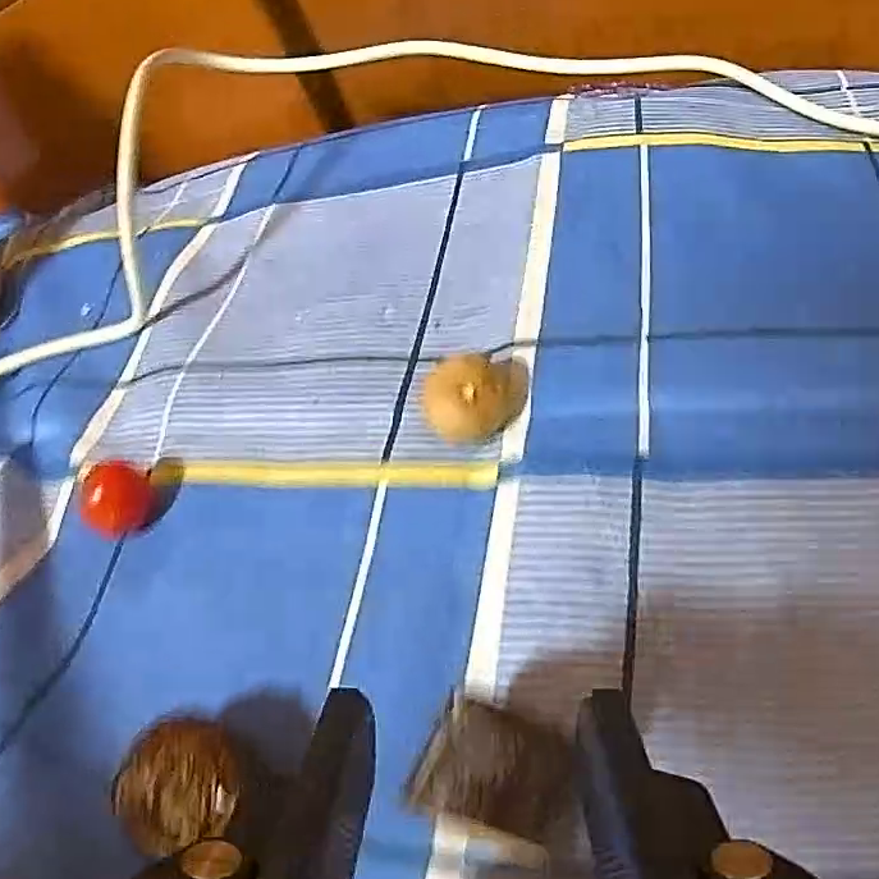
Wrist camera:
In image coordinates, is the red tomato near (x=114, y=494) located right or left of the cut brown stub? left
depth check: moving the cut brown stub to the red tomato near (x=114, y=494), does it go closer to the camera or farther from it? farther
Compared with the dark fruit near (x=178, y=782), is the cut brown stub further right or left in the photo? right
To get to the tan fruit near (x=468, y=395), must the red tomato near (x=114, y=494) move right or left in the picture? right
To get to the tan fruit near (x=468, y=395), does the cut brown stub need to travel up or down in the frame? up
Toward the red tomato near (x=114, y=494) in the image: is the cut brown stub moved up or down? up
